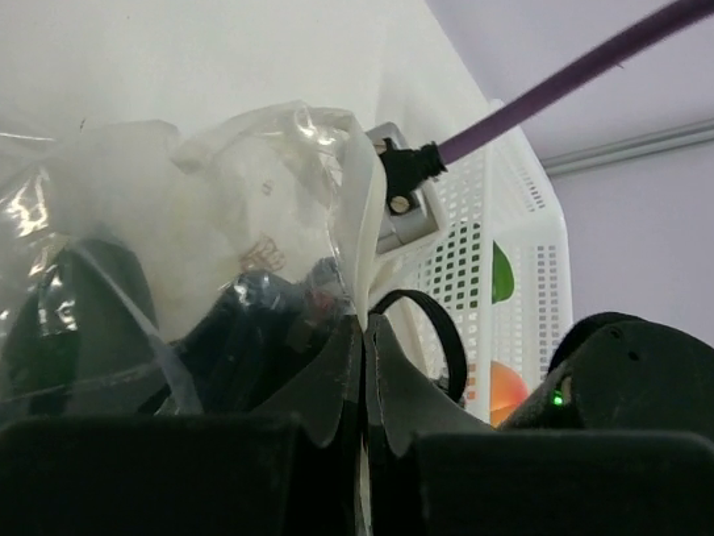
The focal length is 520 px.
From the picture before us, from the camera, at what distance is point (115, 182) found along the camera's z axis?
0.269 metres

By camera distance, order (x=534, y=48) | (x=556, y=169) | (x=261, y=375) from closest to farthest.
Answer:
(x=261, y=375) < (x=534, y=48) < (x=556, y=169)

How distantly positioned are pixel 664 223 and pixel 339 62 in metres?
0.649

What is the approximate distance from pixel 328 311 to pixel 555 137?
2.888ft

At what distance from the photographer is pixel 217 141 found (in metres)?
0.325

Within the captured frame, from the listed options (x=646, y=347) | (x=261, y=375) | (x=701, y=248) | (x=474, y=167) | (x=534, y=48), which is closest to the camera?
(x=646, y=347)

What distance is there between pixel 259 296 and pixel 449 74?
62.6 centimetres

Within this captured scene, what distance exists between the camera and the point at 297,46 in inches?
16.38

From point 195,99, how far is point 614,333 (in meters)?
0.284

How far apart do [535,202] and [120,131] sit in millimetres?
506

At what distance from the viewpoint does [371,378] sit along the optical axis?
9.7 cm

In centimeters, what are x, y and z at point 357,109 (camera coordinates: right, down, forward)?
(0.0, -14.7, 47.7)

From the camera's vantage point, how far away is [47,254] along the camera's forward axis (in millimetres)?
240

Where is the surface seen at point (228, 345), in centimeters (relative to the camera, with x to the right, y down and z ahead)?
(-3.5, 2.1, 14.0)

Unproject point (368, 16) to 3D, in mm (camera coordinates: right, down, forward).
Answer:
(12, -259, 524)

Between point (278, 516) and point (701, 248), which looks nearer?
point (278, 516)

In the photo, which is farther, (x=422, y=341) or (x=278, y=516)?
(x=422, y=341)

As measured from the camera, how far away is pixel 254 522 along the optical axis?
0.105 ft

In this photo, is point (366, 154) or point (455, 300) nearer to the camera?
point (366, 154)

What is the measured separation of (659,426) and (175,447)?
0.105 meters

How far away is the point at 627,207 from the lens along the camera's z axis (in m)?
0.879

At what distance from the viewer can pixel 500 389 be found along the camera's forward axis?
0.502 m

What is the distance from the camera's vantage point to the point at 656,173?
0.871 m
